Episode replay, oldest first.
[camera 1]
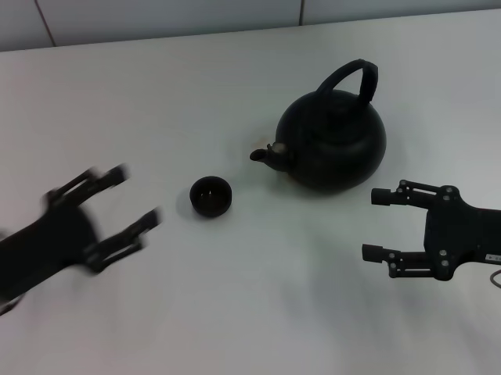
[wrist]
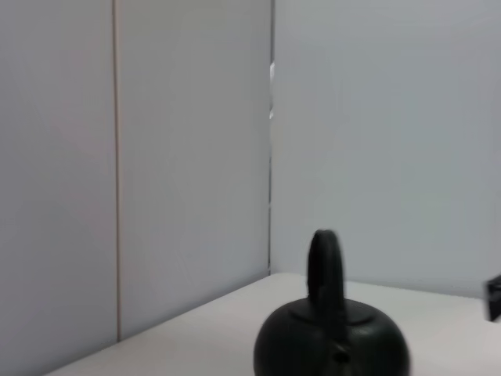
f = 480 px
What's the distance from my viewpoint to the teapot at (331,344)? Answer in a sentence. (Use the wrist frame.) The camera is separated from the teapot at (331,344) by 363 mm.
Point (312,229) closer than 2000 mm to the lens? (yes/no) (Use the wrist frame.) Yes.
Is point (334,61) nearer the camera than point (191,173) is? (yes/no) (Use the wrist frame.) No.
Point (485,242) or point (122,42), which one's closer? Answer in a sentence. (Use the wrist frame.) Comparing point (122,42) with point (485,242), the nearer to the camera is point (122,42).
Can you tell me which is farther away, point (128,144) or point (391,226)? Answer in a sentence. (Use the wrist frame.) Comparing point (128,144) with point (391,226), the object at greater depth is point (391,226).
